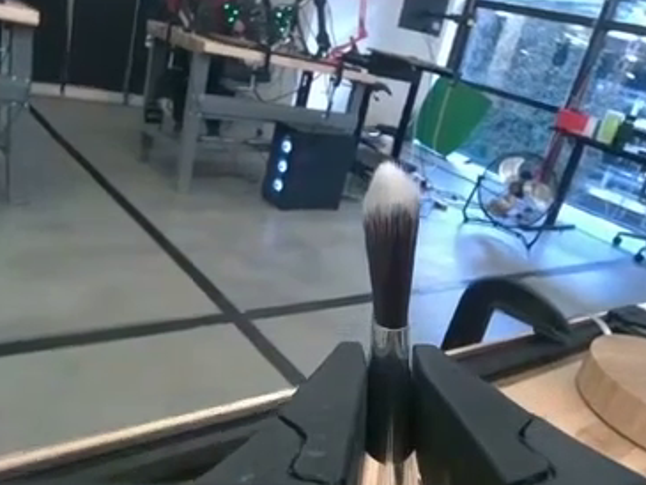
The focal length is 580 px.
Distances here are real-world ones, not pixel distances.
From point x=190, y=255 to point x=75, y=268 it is 50cm.
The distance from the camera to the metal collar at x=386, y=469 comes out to 11cm.
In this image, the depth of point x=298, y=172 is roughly 345cm.
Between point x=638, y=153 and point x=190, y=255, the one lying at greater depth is point x=638, y=153.
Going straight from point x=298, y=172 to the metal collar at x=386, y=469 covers 338cm.
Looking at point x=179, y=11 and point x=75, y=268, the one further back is point x=179, y=11.
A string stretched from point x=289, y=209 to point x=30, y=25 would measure 162cm.
